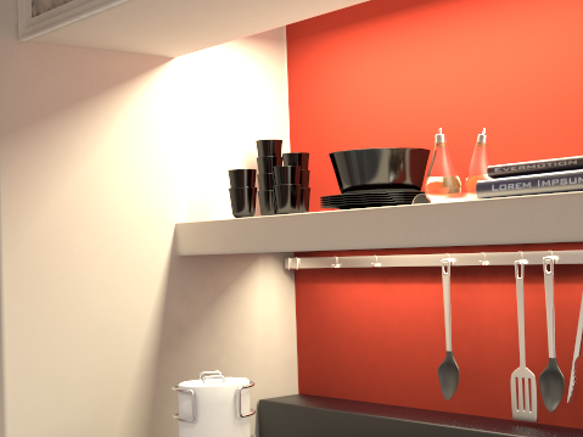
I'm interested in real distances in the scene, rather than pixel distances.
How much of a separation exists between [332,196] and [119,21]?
1.94ft

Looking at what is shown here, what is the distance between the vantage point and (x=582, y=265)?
220cm

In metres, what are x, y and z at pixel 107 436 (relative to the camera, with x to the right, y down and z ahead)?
(-0.44, 0.52, 2.62)

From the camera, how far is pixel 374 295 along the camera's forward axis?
2719 millimetres

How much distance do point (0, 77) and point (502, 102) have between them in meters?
1.13

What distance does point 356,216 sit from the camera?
2203mm

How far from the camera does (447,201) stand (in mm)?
2133

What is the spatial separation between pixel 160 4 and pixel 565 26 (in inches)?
32.9

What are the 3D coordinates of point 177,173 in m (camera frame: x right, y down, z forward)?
(-0.29, -0.11, 2.77)

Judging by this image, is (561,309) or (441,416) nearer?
(561,309)

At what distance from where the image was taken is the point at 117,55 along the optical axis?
8.81 feet

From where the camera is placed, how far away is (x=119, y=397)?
2.64 metres

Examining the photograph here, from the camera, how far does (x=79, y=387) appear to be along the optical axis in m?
2.58

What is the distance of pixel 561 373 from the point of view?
2.19 m

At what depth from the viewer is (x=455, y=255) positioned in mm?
2437

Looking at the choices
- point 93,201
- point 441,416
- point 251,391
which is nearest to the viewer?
point 441,416

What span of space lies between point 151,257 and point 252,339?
37 cm

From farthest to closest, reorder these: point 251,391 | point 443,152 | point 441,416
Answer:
1. point 251,391
2. point 441,416
3. point 443,152

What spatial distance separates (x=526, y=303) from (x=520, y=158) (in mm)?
317

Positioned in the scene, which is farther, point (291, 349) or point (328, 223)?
point (291, 349)

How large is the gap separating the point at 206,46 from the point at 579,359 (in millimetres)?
1160

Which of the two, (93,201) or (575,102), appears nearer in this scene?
(575,102)

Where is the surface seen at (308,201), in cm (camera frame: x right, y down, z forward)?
(4, -4, 274)
